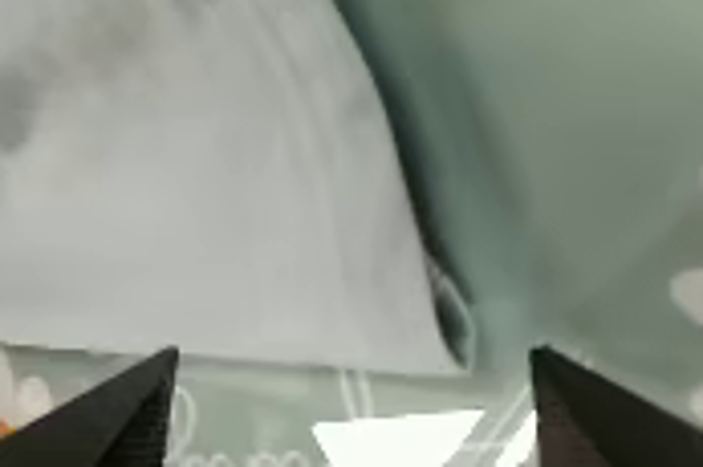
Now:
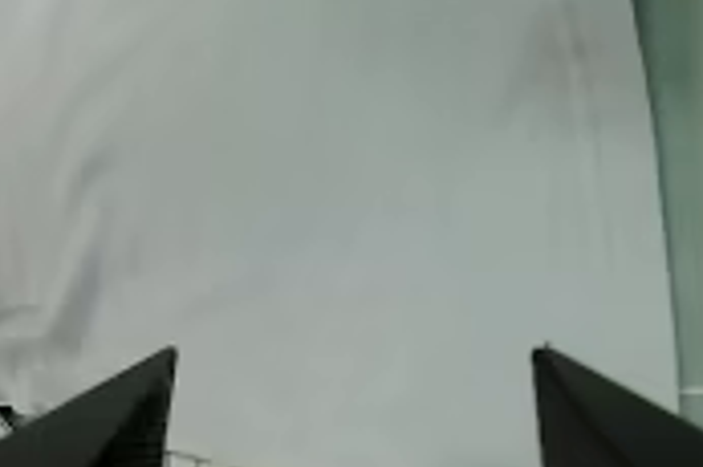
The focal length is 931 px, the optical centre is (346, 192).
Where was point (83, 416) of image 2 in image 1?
on the gripper
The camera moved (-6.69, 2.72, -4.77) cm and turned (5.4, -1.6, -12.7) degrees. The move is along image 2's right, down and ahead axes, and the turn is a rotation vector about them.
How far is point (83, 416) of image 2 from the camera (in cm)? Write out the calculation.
Same point in image 1: it moves with the camera, so can't triangulate
Depth by eye ~ 15.6 cm
